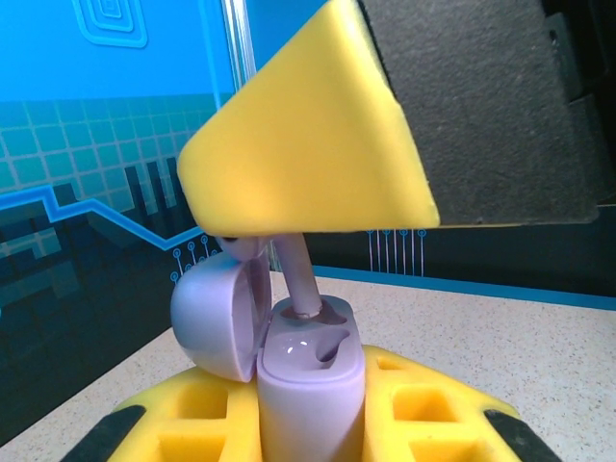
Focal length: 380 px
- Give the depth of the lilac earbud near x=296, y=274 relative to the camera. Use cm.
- Somewhere near 7.6 cm.
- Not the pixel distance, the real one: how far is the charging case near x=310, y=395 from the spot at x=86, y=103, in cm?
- That's roughly 61.2 cm.
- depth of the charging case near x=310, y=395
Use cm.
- Somewhere near 5.9 cm.
